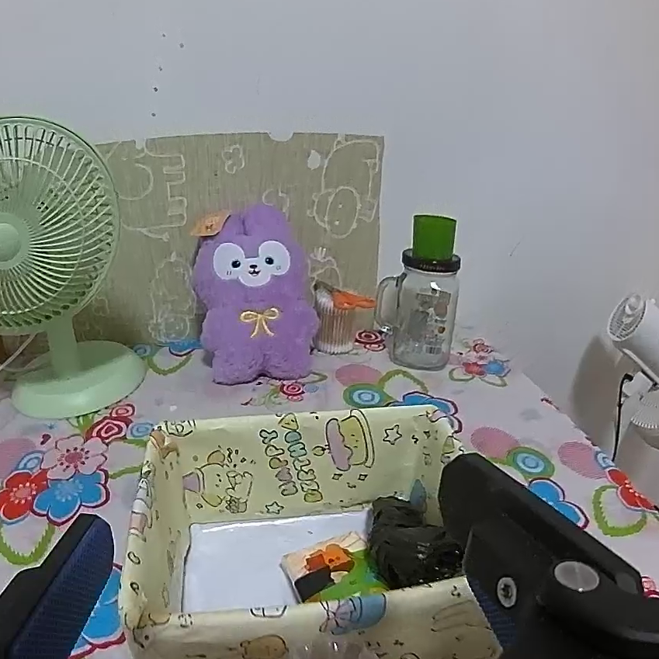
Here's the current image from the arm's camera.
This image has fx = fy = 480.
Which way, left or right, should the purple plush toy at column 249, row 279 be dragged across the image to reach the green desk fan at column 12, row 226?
Left

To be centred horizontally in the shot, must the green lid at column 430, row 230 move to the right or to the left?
Left

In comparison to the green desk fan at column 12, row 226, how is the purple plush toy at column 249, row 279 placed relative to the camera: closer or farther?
Farther

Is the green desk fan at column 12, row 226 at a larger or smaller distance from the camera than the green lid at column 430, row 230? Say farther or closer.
Closer

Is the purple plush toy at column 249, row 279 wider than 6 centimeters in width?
Yes

